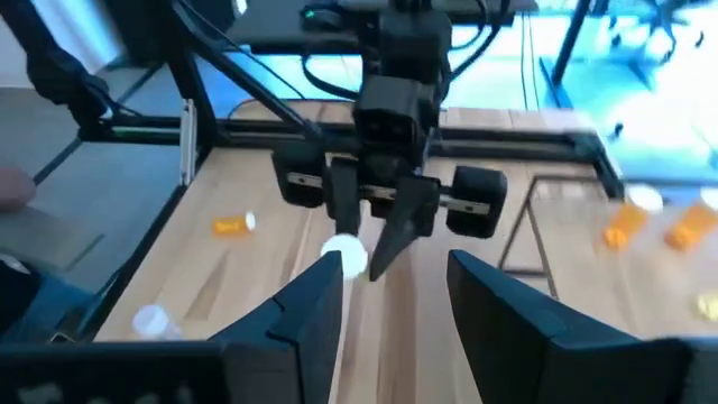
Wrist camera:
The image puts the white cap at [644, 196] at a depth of 12.6 inches.
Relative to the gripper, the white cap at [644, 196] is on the right.
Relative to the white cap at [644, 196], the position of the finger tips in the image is lower.
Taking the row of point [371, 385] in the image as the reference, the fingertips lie above it.
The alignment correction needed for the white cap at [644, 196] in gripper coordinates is 9.3 inches to the right and 2.0 inches down.
